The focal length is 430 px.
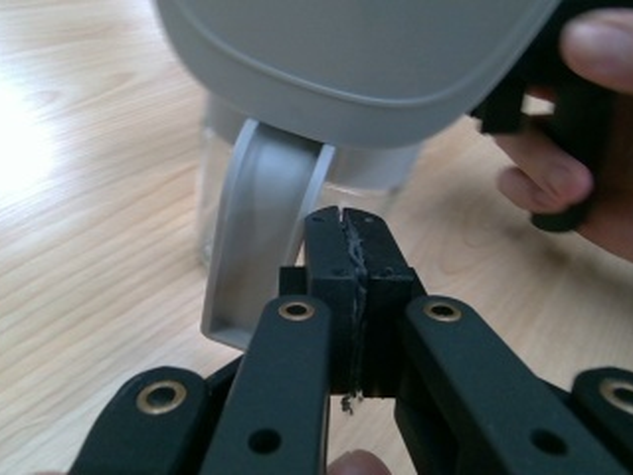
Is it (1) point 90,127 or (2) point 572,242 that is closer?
(1) point 90,127

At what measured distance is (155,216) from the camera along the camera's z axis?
0.194 metres

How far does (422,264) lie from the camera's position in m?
0.216

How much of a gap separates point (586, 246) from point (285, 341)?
0.844 ft

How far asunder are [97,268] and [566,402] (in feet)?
0.533

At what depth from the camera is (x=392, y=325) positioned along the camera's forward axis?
83 mm

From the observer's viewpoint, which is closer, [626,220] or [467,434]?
[467,434]

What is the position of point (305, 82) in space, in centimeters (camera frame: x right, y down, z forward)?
(-0.3, -3.7, 10.3)

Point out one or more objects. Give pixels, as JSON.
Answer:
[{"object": "raised lid", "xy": [355, 60]}]

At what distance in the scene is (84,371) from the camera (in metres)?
0.140

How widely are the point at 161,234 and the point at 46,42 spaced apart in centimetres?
18.2

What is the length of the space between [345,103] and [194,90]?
0.656 ft

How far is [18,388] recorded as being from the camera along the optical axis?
5.17 inches

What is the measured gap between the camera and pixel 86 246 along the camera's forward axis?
0.173m

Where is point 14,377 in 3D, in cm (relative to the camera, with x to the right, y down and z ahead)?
(-9.7, 4.5, 13.3)

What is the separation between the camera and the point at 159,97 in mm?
258

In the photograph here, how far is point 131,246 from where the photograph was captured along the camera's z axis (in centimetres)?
17.9

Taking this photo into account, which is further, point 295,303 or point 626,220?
point 626,220
